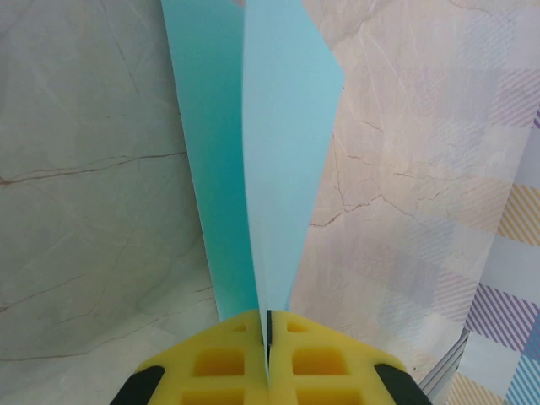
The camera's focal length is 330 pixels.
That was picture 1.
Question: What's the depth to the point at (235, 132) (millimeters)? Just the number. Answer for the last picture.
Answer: 102

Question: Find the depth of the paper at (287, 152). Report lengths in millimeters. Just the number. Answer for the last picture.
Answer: 122

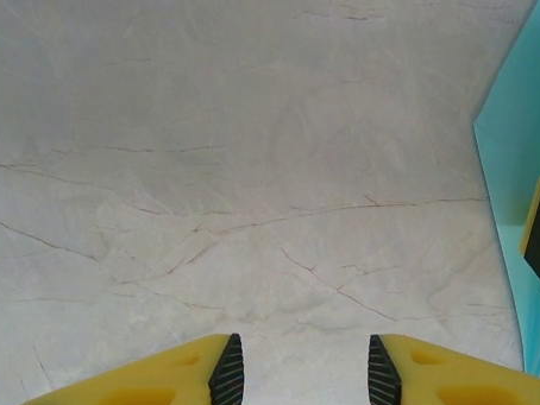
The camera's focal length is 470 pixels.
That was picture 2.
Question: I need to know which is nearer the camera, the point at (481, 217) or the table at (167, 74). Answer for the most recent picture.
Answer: table at (167, 74)

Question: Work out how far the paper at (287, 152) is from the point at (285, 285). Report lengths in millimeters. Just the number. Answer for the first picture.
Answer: 59

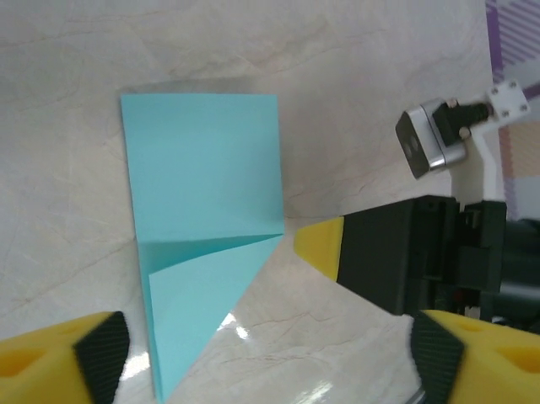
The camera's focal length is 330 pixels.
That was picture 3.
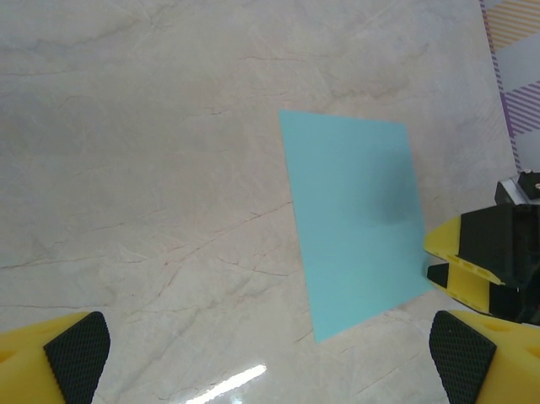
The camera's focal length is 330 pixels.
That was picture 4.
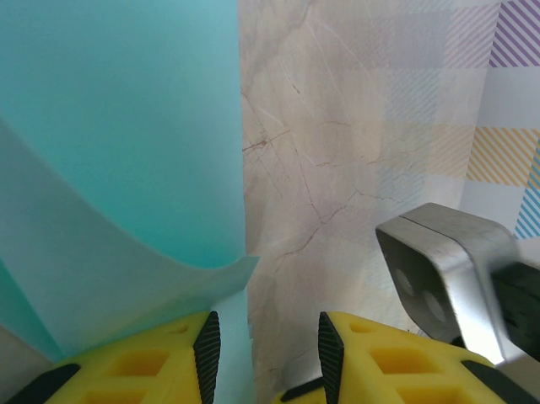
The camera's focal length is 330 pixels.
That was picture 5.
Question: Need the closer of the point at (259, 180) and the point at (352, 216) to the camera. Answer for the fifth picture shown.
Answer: point at (259, 180)

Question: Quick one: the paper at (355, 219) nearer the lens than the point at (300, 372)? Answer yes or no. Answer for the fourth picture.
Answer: no

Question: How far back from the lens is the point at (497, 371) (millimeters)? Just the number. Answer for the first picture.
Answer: 555

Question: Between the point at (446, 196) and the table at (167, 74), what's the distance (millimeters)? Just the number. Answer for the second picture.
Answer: 130

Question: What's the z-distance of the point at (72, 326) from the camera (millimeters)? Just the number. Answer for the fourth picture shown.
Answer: 78

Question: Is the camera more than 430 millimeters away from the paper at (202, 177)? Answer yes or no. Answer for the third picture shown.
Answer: no

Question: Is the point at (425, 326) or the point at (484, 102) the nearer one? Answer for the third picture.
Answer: point at (425, 326)

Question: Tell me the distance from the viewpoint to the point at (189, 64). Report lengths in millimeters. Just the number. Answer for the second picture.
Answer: 182

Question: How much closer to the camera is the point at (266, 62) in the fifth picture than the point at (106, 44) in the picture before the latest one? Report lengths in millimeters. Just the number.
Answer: 104

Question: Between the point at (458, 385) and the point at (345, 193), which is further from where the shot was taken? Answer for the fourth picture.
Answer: point at (345, 193)

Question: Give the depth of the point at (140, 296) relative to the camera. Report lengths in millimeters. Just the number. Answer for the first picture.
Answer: 97

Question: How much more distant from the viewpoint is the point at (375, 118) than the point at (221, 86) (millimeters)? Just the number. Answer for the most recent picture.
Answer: 86

